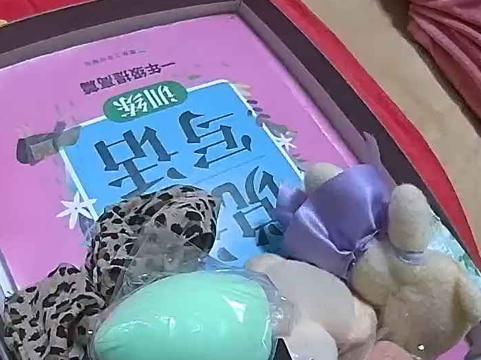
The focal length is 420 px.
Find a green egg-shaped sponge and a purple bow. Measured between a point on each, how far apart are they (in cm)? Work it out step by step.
Green egg-shaped sponge: pixel (189, 341), depth ≈ 10.0 cm
Purple bow: pixel (330, 227), depth ≈ 17.4 cm
Offset across the image ≈ 6.7 cm
Depth offset = 17.4 - 10.0 = 7.4 cm
Distance = √(offset across the image² + depth offset²) = √(6.7² + 7.4²) = 10.0 cm
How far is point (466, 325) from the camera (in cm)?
14.2
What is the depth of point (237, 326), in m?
0.10
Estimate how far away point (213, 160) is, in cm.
22.5
